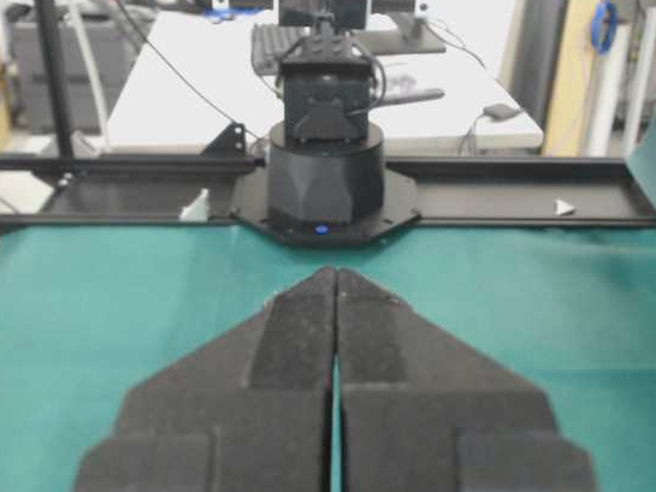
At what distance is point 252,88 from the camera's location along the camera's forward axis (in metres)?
1.25

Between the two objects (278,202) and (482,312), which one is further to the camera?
(278,202)

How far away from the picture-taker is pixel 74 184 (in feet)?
2.99

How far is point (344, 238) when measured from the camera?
769 millimetres

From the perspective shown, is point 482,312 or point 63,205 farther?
point 63,205

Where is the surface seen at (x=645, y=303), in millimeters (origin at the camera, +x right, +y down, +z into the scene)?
(289, 52, 707)

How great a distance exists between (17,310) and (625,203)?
0.65 m

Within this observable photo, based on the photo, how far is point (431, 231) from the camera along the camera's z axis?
824 mm

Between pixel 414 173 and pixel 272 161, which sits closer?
pixel 272 161

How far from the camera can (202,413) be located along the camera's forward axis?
8.5 centimetres

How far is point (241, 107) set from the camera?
1165 millimetres

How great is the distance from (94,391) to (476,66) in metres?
1.01

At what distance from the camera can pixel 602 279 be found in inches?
29.21

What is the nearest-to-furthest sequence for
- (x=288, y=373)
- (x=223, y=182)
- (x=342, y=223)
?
(x=288, y=373)
(x=342, y=223)
(x=223, y=182)

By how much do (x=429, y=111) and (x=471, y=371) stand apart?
111.3 centimetres

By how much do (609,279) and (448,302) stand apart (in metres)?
0.17

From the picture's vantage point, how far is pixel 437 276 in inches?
29.26

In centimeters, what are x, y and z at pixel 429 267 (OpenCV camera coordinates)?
(9.8, 2.1, 75.7)

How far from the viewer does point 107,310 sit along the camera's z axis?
26.67 inches

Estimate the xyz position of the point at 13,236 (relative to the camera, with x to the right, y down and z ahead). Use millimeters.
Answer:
(-316, -10, 791)

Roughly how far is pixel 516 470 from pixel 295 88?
693mm

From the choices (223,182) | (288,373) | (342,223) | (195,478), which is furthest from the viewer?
(223,182)

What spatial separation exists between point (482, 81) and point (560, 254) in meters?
0.61
